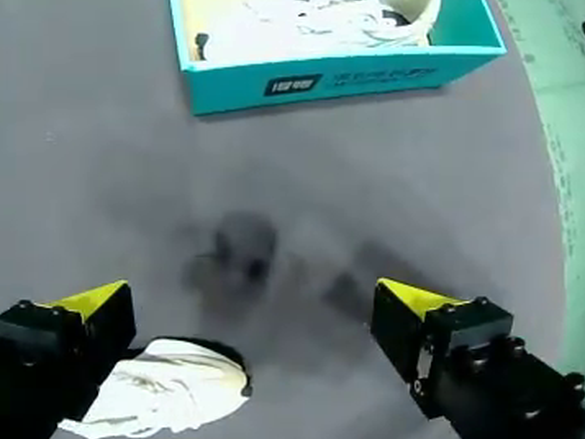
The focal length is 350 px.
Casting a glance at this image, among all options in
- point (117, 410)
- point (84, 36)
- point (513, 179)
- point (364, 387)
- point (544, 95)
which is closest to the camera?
point (117, 410)

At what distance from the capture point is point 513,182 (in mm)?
491

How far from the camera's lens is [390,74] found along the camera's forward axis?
353 millimetres

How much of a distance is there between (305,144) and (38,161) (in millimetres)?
338

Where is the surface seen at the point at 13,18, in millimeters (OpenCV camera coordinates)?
(-401, -276, 317)

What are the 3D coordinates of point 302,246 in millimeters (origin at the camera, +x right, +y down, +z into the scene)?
(12, 32, 415)

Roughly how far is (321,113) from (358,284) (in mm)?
218

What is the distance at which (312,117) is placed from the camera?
0.415 metres

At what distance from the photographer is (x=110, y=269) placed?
1.208ft

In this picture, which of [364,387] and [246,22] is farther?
[364,387]

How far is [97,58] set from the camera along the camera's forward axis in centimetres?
35.3

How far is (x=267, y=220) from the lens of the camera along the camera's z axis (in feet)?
1.330

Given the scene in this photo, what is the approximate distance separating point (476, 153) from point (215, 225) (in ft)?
1.281

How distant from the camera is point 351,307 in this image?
43.0 cm

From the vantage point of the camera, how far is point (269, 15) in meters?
0.325

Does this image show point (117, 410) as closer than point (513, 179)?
Yes

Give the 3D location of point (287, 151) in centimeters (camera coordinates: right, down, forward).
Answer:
(-0.6, -8.1, 40.9)

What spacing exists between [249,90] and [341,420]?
0.446 meters

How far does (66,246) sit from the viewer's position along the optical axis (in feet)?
1.165

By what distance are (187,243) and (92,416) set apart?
23.9 centimetres

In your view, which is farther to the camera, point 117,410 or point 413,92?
point 413,92

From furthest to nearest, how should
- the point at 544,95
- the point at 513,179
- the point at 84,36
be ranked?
1. the point at 544,95
2. the point at 513,179
3. the point at 84,36

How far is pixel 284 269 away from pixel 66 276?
0.876ft
